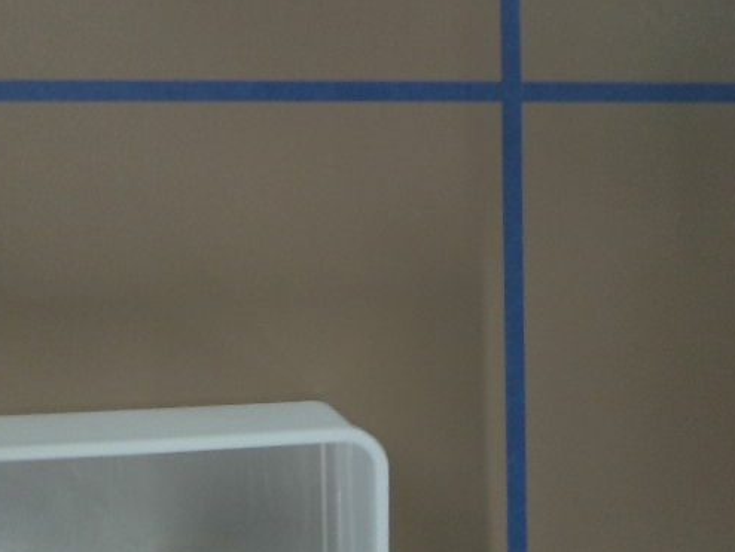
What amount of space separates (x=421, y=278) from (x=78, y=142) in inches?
6.93

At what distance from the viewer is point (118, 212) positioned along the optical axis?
1.058 ft

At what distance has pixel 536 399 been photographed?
0.349 m

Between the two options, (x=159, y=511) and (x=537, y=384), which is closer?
(x=159, y=511)

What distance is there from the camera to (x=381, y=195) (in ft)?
1.109

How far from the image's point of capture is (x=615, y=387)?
35.4 centimetres

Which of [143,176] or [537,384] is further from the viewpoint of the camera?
[537,384]

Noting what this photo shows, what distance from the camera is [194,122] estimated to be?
1.070 ft

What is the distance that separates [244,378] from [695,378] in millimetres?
227

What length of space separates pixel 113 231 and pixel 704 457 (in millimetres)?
315

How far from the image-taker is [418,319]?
0.341 metres

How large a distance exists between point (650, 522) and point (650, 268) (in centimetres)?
12.9

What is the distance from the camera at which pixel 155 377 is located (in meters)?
0.326

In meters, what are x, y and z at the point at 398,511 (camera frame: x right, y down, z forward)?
(0.015, 0.115, 0.341)

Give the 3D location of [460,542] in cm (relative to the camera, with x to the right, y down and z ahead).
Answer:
(4.6, 13.1, 34.5)

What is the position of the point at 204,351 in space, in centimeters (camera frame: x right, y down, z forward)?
(-7.8, 3.6, 32.8)

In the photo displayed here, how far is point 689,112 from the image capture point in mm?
357

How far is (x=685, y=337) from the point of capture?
1.176 ft

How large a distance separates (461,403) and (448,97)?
5.95 inches

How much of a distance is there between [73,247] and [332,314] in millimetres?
126
